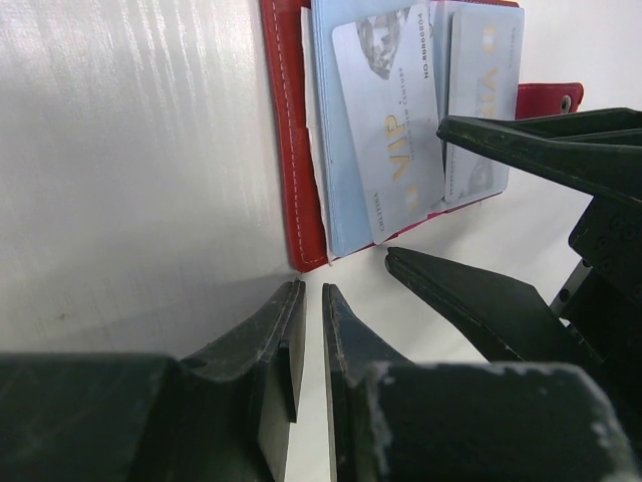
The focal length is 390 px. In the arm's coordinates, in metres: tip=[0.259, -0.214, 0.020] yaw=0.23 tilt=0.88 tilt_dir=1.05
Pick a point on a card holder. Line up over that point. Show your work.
Card holder: at (286, 121)
Spot straight below the gripper: (283, 277)
Offset right in the image ~ 0.001 m
Offset up in the image ~ 0.062 m
Image right, in the arm's axes = (cos(yaw), sin(yaw)) = (cos(0.23), sin(0.23)) = (0.974, 0.228)
Image up, in the arm's axes = (-sin(yaw), cos(yaw)) = (-0.228, 0.974)
Move = offset right * image right + offset up * image up = 0.001 * (0.974, 0.228) + 0.062 * (-0.228, 0.974) = (-0.013, 0.061) m
Target = tip + move = (0.259, -0.214) + (-0.013, 0.061) = (0.246, -0.153) m
Distance to move = sqrt((-0.013)**2 + 0.061**2) = 0.062 m
Lined up before moving (within 0.02 m)? 0.062 >= 0.02, so no
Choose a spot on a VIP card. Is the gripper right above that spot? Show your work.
VIP card: at (391, 131)
Spot straight below the gripper: (283, 277)
Offset right in the image ~ 0.052 m
Offset up in the image ~ 0.059 m
Image right, in the arm's axes = (cos(yaw), sin(yaw)) = (cos(0.23), sin(0.23)) = (0.974, 0.228)
Image up, in the arm's axes = (-sin(yaw), cos(yaw)) = (-0.228, 0.974)
Move = offset right * image right + offset up * image up = 0.052 * (0.974, 0.228) + 0.059 * (-0.228, 0.974) = (0.037, 0.069) m
Target = tip + move = (0.259, -0.214) + (0.037, 0.069) = (0.296, -0.145) m
Distance to move = sqrt(0.037**2 + 0.069**2) = 0.078 m
Lined up (within 0.02 m)? 0.078 >= 0.02, so no
